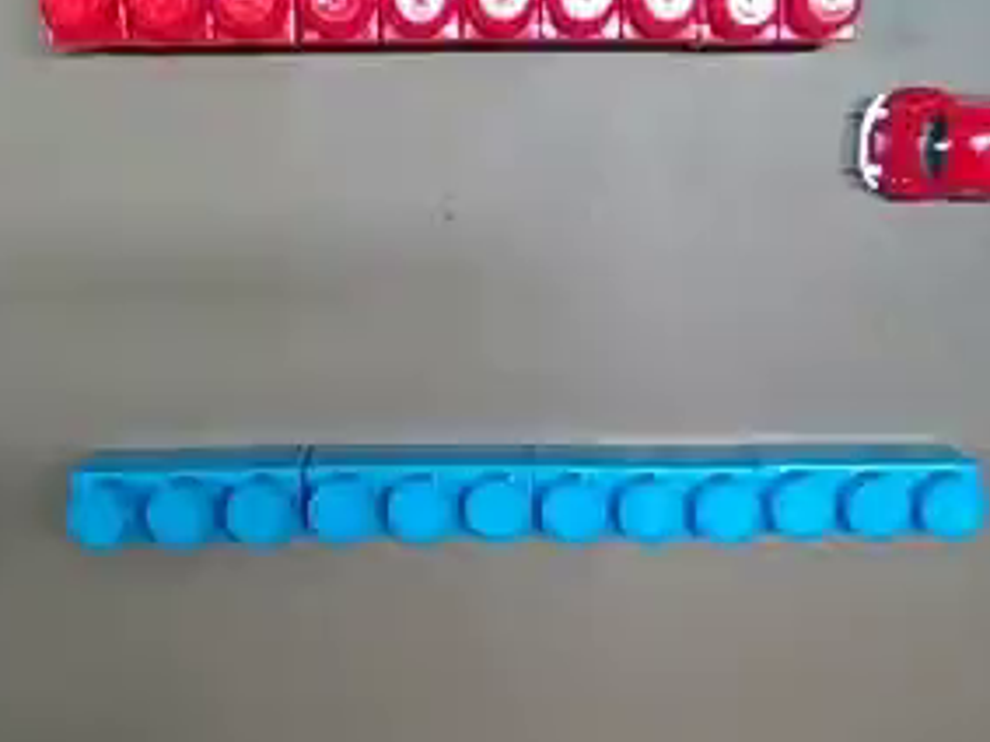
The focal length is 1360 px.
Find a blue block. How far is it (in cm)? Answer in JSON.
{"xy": [260, 498], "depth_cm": 53.9}
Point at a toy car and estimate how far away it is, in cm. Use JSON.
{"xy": [928, 148], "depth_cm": 55.1}
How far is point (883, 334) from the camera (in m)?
0.592
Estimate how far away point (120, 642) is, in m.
0.601
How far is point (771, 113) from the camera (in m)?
0.571
